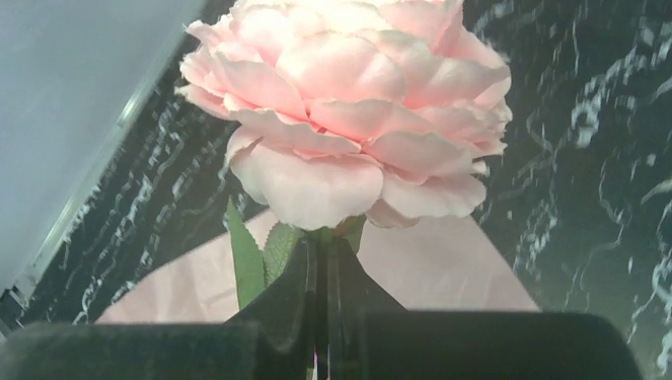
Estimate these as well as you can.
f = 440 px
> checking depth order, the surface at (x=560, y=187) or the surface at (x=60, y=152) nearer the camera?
The surface at (x=560, y=187) is in front.
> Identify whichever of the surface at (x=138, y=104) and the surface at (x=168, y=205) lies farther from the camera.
The surface at (x=138, y=104), by depth.
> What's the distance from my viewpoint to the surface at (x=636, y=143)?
Estimated at 39 cm.
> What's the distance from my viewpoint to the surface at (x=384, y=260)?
Somewhere near 44 cm.
